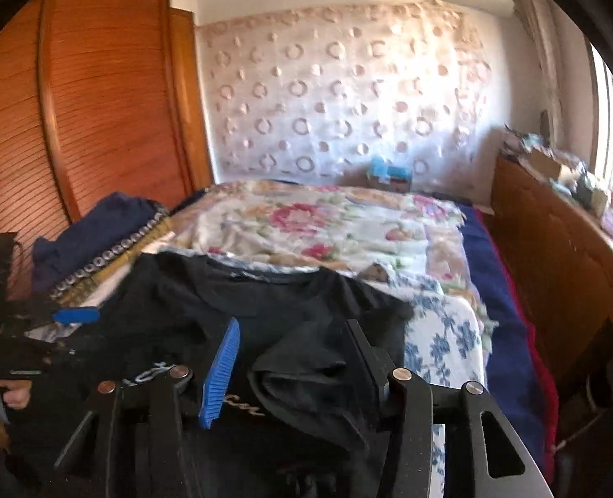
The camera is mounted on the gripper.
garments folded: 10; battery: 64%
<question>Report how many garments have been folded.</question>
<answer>10 garments.</answer>
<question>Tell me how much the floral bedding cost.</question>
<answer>Can't tell from the photo.</answer>
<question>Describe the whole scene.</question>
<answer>A black garment is spread out on a bed with floral bedding, with black gripper parts in the foreground. A curtain with a circle pattern hangs behind the bed, and tall wooden doors stand on the left. More items are piled on a wooden surface to the right.</answer>
<question>Estimate depth: the blue-flowered sheet at 442,340. A rough figure will do.</question>
<answer>24 cm</answer>
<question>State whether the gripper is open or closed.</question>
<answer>Open.</answer>
<question>Guess how far the wooden wardrobe at 101,120 is from the lens. A rough figure will do.</question>
<answer>67 cm</answer>
<question>What distance is pixel 378,411 from the camera at? A rough figure will do.</question>
<answer>6 cm</answer>
